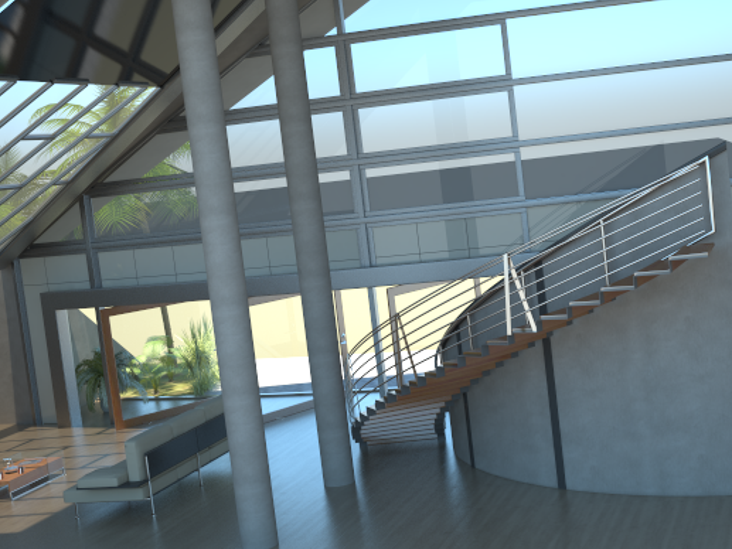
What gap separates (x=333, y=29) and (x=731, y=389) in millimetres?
8933

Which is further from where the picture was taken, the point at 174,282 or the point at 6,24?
the point at 174,282

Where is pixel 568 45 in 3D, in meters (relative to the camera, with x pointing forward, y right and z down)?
(17.83, 2.91, -3.29)

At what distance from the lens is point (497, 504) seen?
13552 millimetres

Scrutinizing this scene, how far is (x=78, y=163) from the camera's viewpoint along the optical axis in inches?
758

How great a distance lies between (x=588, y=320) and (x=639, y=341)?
611 mm

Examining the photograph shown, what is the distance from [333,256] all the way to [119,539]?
6351mm

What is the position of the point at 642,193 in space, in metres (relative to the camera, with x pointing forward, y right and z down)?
(11.38, 2.54, -0.75)

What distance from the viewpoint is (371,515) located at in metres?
13.8

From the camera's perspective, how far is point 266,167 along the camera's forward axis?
765 inches

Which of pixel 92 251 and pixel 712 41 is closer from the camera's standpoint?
pixel 712 41

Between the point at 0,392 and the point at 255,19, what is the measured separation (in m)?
8.69

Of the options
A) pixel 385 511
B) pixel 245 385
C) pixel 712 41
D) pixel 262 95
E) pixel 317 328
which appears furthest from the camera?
pixel 262 95

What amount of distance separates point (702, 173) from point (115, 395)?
1148cm

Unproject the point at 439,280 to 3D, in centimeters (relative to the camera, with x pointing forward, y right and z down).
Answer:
(1842, 109, 9)

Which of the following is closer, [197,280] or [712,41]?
[712,41]

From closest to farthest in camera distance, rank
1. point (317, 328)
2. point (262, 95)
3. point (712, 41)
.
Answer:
1. point (317, 328)
2. point (712, 41)
3. point (262, 95)

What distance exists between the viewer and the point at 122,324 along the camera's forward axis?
2078 centimetres

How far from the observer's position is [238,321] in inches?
507

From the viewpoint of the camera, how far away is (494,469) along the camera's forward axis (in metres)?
14.7

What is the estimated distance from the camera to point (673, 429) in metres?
12.9

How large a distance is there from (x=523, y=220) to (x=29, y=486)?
7.76 m

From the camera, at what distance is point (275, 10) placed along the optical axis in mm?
14763
